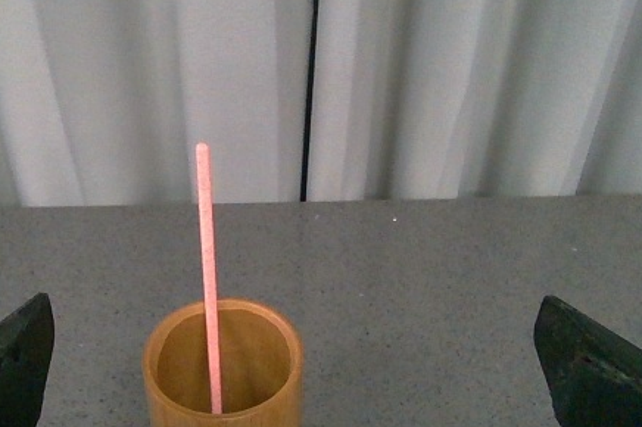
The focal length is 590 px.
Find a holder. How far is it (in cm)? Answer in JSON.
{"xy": [223, 423], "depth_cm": 26.0}
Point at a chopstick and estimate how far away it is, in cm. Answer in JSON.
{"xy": [208, 268], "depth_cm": 31.3}
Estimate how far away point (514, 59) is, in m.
0.619
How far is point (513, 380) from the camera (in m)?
0.434
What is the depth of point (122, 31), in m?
0.577
